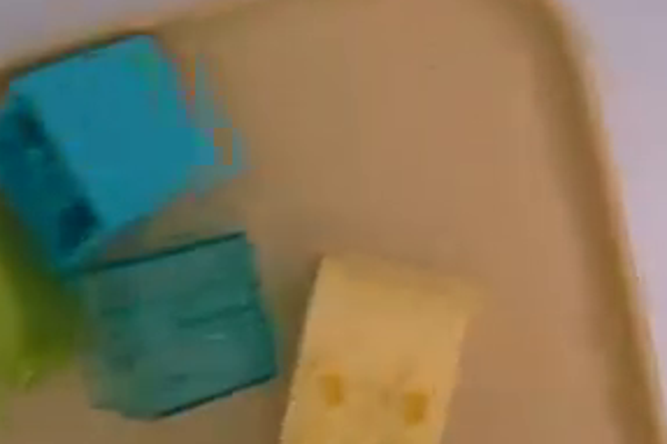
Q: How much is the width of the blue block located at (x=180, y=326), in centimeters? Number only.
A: 3.7
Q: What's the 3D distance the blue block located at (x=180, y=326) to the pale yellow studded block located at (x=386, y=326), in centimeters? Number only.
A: 4.3
